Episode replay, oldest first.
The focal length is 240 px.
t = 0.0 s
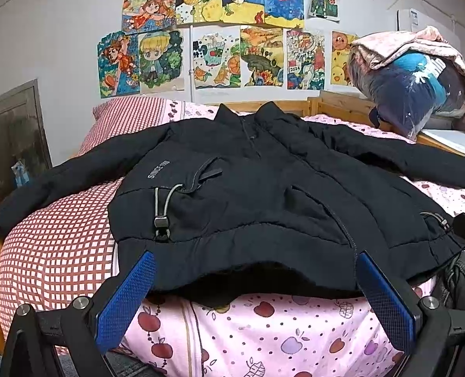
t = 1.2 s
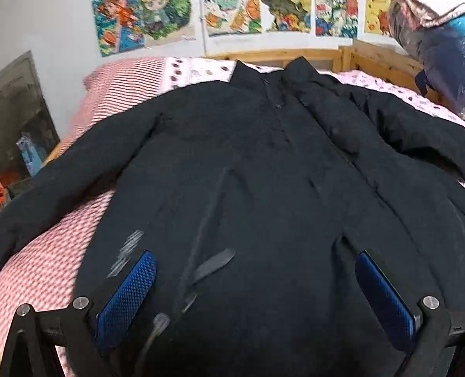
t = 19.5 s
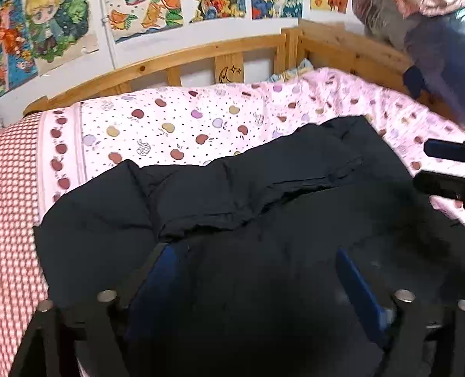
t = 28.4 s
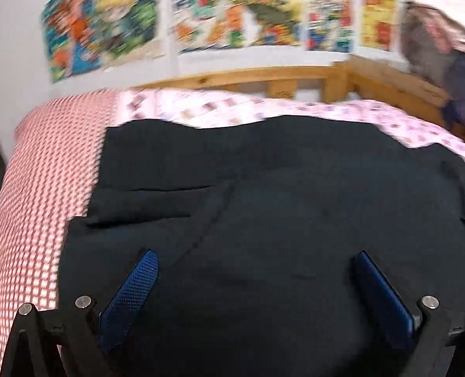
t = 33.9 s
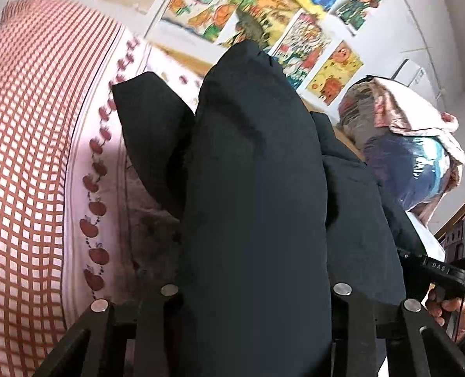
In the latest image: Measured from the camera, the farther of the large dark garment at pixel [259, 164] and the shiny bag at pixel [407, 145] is the shiny bag.
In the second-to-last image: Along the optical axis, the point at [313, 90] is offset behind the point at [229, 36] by 173 mm.
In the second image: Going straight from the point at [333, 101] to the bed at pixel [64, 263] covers 480 mm.
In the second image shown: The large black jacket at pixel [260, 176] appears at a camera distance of 233 mm.
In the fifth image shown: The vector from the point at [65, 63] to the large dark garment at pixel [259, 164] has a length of 282 mm.
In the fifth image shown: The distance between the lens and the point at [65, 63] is 211 mm.
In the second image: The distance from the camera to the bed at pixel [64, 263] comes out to 199 mm.
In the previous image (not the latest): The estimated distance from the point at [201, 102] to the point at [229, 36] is 601 mm.
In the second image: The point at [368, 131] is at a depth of 311 mm.
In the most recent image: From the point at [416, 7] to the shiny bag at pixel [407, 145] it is 1308 mm.
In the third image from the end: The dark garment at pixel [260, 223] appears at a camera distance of 216 mm.
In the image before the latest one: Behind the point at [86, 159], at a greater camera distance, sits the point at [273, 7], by 478 mm.
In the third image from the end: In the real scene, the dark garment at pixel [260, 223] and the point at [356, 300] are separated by 140 mm, point to point.
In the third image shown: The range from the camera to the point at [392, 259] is 178 mm.
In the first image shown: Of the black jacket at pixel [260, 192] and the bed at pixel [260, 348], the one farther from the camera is the black jacket.
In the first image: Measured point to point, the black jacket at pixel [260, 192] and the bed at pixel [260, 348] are 151 mm apart.
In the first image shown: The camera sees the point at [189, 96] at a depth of 1270 mm.
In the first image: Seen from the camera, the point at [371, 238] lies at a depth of 207 mm.
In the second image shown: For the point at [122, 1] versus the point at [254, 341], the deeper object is the point at [122, 1].
